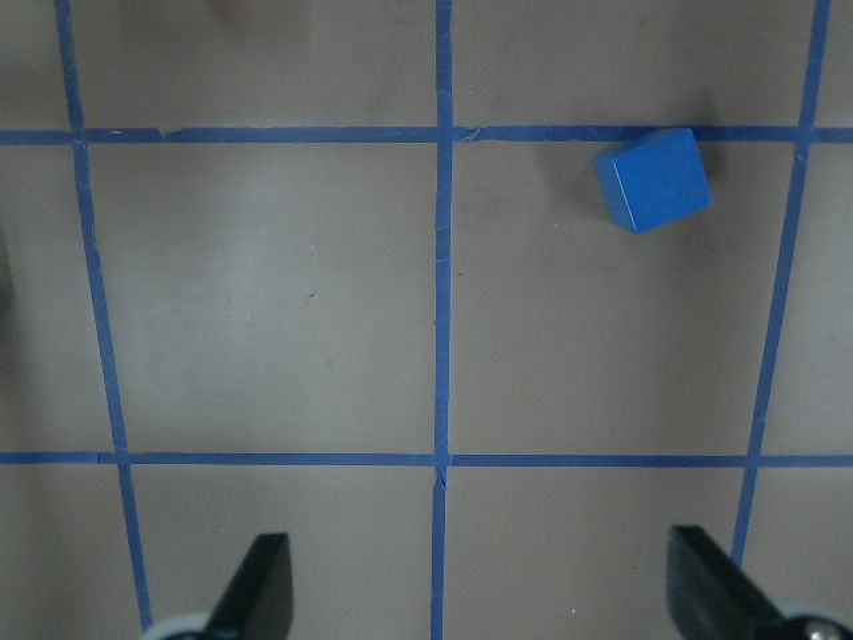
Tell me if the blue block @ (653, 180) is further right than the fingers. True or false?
true

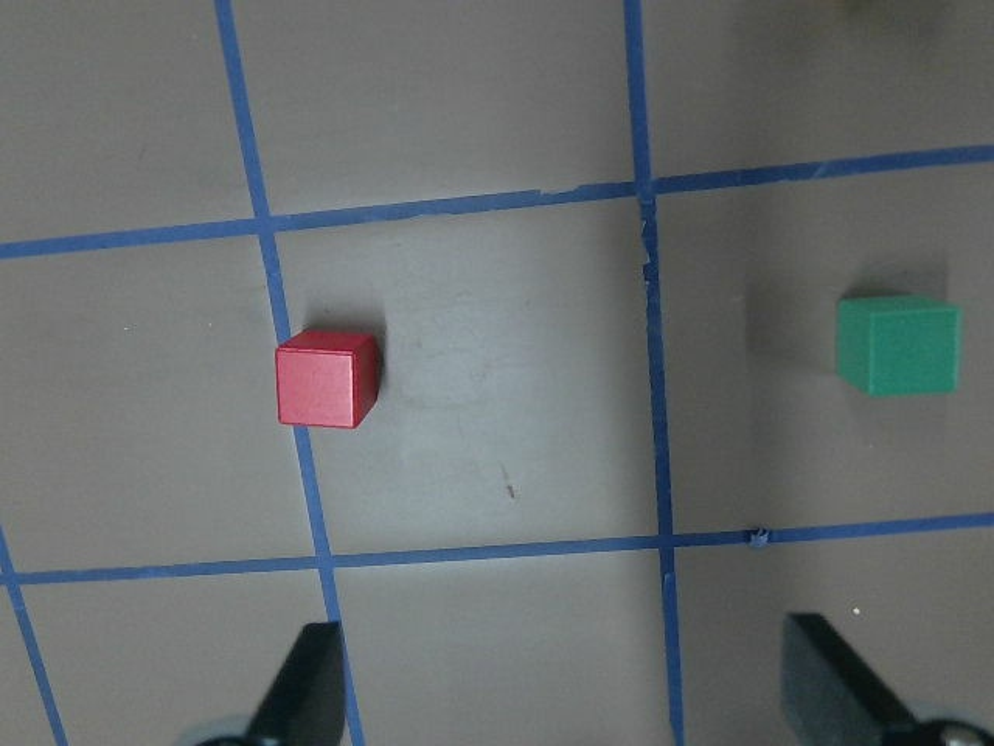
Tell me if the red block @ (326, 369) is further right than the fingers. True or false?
false

